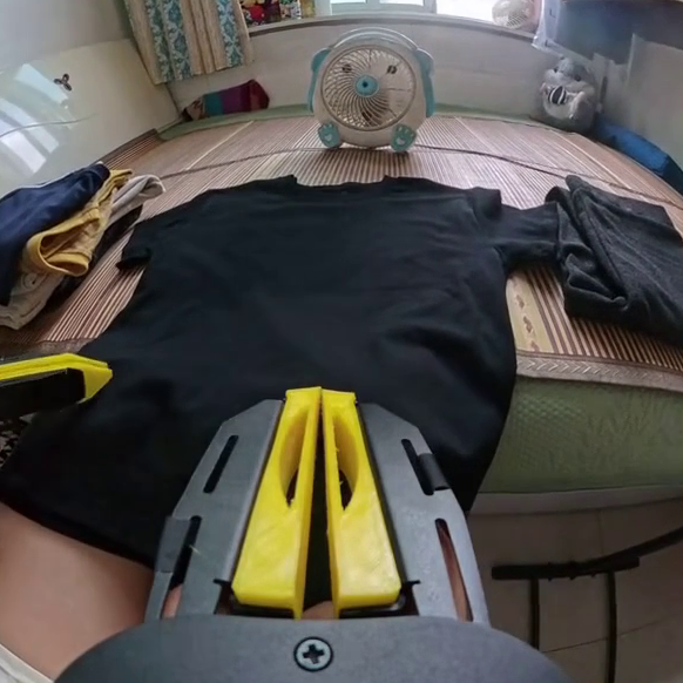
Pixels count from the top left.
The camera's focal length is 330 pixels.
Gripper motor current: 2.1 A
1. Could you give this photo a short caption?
Gripper over clothes on a bed
2. What distance is the black short-sleeve shirt at (323, 304) from the camera at, in cm?
38.4cm
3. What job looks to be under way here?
Clothes seem to be getting folded and stacked.
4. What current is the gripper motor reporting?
The gripper motor is reporting 2.1 A.
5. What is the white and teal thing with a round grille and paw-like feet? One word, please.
Fan
